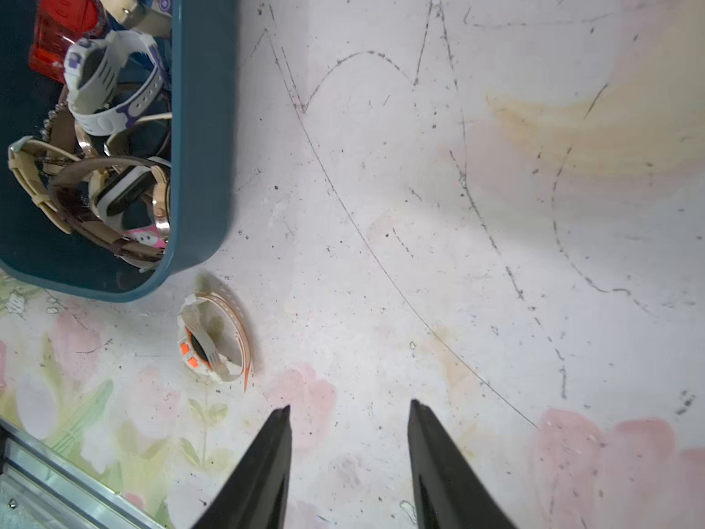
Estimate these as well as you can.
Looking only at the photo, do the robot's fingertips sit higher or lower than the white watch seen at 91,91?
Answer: The robot's fingertips are lower in the photo.
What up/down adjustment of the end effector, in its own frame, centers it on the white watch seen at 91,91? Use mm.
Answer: The up/down move of the end effector in its own frame that lines it up with the white watch seen at 91,91 is 85 mm up.
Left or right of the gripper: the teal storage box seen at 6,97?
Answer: I'm going with left.
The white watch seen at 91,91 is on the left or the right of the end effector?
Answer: Left, that's it.
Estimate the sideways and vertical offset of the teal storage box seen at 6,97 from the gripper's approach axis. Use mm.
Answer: Go 235 mm to the left and 82 mm up.
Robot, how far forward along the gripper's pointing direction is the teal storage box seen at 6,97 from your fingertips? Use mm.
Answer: I'd say 166 mm.
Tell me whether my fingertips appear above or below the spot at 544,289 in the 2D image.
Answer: In the 2D image, the fingertips are below the spot at 544,289.
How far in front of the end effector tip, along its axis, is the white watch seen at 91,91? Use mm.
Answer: The white watch seen at 91,91 is 128 mm ahead.
